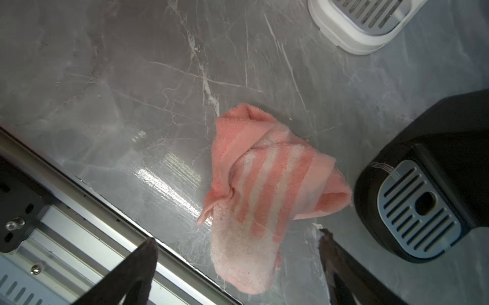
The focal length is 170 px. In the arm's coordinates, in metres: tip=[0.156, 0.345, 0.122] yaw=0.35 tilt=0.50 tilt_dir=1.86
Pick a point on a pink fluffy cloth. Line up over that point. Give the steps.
Pink fluffy cloth: at (277, 182)
Where the gripper would land: (238, 212)
Gap right in the image ≈ 0.034 m
Gap up in the image ≈ 0.026 m
Image right, in the arm's axes = (cos(yaw), sin(yaw)) = (cos(0.35), sin(0.35)) = (0.939, 0.343)
Image up, in the arm's axes = (-sin(yaw), cos(yaw)) = (-0.343, 0.939)
Move = gap right × image right + gap up × image up = 0.034 × (0.939, 0.343) + 0.026 × (-0.343, 0.939) = (0.023, 0.036) m
New position = tip + move = (0.156, 0.345) + (0.023, 0.036) = (0.179, 0.381) m
Distance to move = √(0.023² + 0.036²) = 0.043 m
Already lined up (within 0.02 m)? 0.043 ≥ 0.02, so no
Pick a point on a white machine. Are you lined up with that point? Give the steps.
White machine: at (360, 24)
Where the gripper would land: (238, 212)
Gap right in the image ≈ 0.141 m
Gap up in the image ≈ 0.188 m
Image right, in the arm's axes = (cos(yaw), sin(yaw)) = (cos(0.35), sin(0.35)) = (0.939, 0.343)
Image up, in the arm's axes = (-sin(yaw), cos(yaw)) = (-0.343, 0.939)
Move = gap right × image right + gap up × image up = 0.141 × (0.939, 0.343) + 0.188 × (-0.343, 0.939) = (0.068, 0.225) m
New position = tip + move = (0.156, 0.345) + (0.068, 0.225) = (0.224, 0.570) m
Distance to move = √(0.068² + 0.225²) = 0.235 m
Lined up (within 0.02 m)? 0.235 ≥ 0.02, so no
